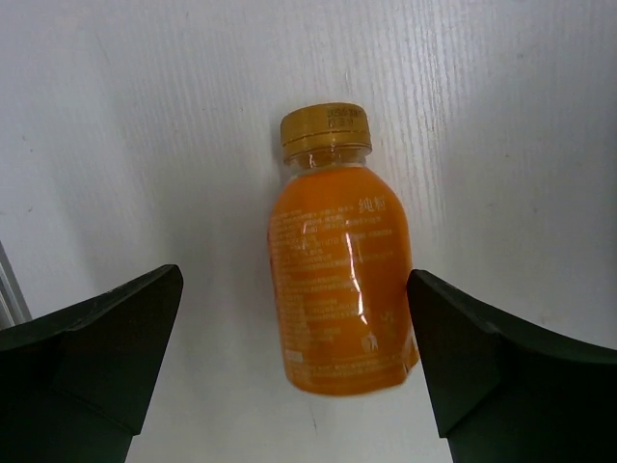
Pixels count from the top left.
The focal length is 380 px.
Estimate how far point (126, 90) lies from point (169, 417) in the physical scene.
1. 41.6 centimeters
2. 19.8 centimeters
2
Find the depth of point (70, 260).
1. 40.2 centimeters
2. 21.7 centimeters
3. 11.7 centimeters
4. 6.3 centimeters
2
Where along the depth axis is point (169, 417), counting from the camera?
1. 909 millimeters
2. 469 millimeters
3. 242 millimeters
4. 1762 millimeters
3
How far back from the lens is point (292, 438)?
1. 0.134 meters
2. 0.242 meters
2
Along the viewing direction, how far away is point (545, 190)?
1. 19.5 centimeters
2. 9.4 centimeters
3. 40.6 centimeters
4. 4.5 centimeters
1
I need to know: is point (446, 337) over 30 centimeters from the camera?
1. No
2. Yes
1
